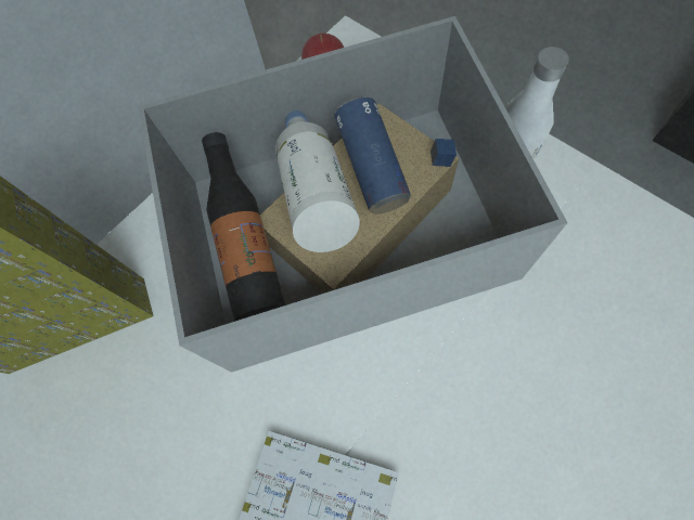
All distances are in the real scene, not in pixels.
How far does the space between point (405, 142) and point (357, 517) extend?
17.90 inches

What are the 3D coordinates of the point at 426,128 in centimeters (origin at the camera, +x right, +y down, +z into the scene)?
(12.2, -20.2, 72.9)

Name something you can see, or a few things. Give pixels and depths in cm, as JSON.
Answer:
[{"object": "bottle", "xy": [239, 236], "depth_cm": 53.7}, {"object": "can", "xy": [372, 155], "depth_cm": 54.7}]

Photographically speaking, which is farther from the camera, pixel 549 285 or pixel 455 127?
pixel 455 127

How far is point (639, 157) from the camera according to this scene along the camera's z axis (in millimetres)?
1639

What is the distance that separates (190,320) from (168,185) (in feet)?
0.58

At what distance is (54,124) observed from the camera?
2.906 feet

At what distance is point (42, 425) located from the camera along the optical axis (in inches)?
24.02

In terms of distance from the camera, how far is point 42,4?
75.2cm

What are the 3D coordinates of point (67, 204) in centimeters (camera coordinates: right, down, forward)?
(-58.9, -11.8, 101.6)

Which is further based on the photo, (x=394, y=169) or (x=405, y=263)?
(x=405, y=263)

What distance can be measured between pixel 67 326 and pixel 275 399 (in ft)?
0.88

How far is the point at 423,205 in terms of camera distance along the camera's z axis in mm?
624

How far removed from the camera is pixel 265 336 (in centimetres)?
51.6

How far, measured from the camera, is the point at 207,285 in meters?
0.61

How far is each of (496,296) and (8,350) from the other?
1.996 ft

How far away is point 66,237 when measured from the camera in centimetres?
49.6

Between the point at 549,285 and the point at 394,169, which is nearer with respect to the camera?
the point at 394,169
